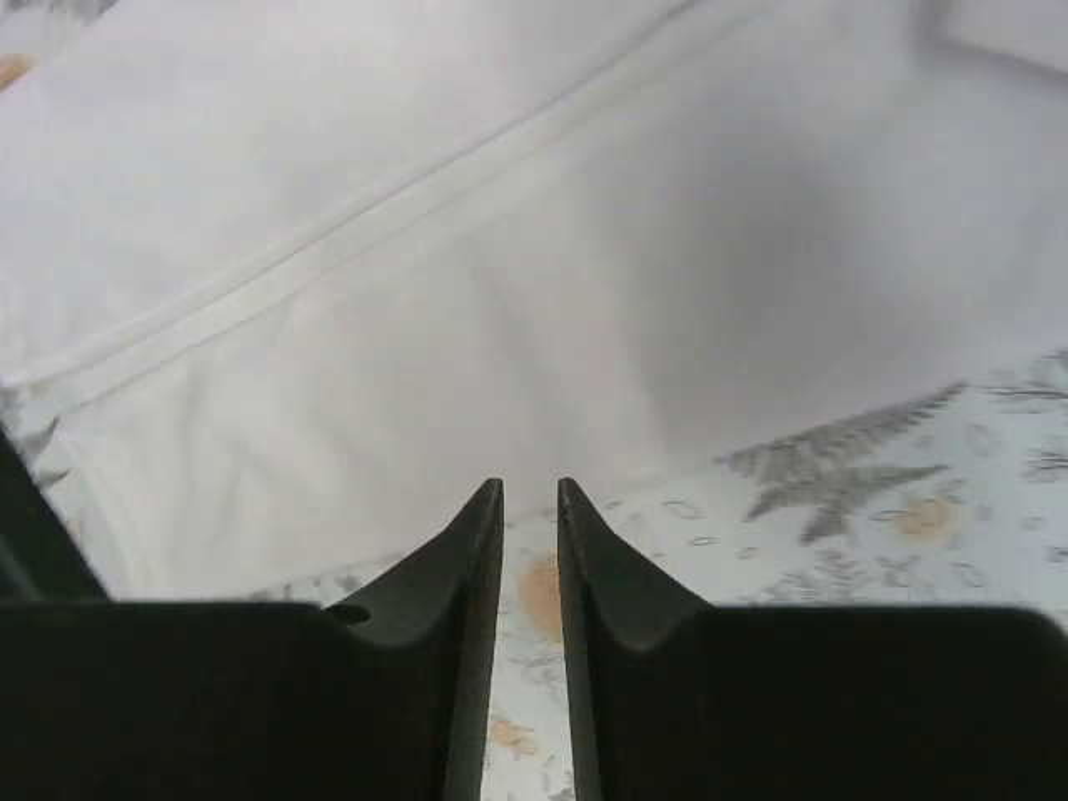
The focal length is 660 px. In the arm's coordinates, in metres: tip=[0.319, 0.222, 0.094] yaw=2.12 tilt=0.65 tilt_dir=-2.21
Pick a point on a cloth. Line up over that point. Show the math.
Cloth: pixel (309, 309)
Going straight down, the gripper lands at: (597, 403)
Offset right in the picture ≈ -0.111 m
Offset up in the picture ≈ 0.028 m
Picture right, in the arm's axes = (cos(yaw), sin(yaw)) = (cos(2.12), sin(2.12)) = (-0.522, 0.853)
Picture up, in the arm's axes = (-sin(yaw), cos(yaw)) = (-0.853, -0.522)
Move = offset right × picture right + offset up × picture up = -0.111 × (-0.522, 0.853) + 0.028 × (-0.853, -0.522) = (0.034, -0.109) m
Target = tip + move = (0.319, 0.222) + (0.034, -0.109) = (0.353, 0.113) m
Length of the move = √(0.034² + (-0.109)²) = 0.114 m
Lined up already (within 0.02 m)? 0.114 ≥ 0.02, so no
